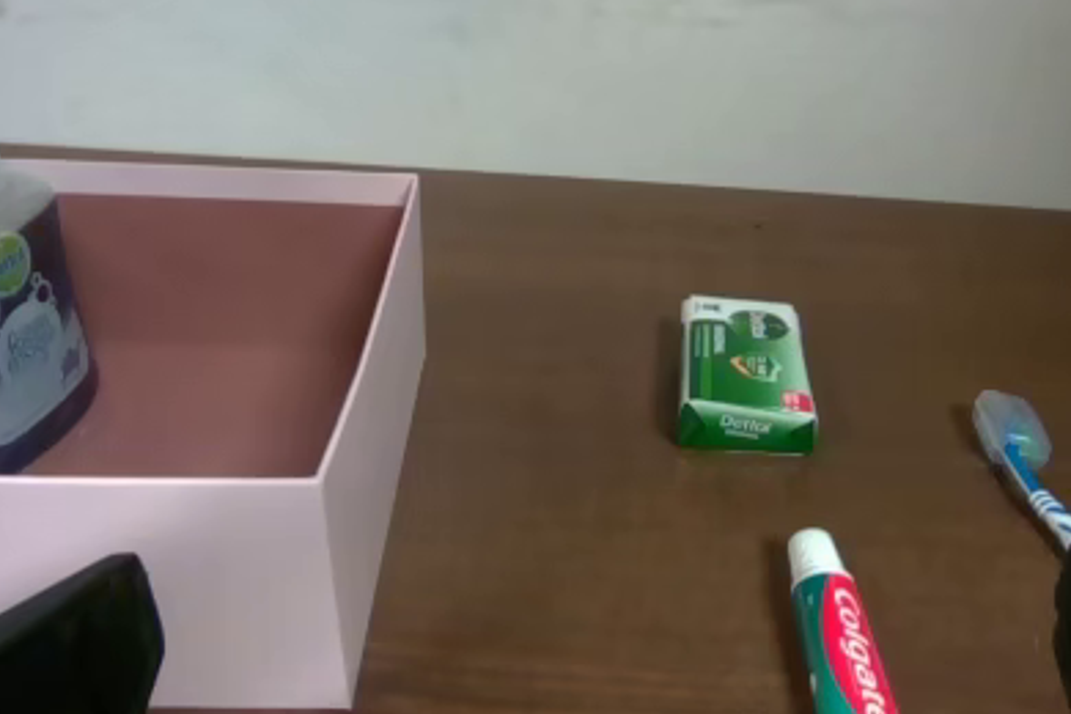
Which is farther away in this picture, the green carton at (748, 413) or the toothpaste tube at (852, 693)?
The green carton.
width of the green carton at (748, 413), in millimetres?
53 millimetres.
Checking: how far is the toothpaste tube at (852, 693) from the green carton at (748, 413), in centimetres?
12.6 centimetres.
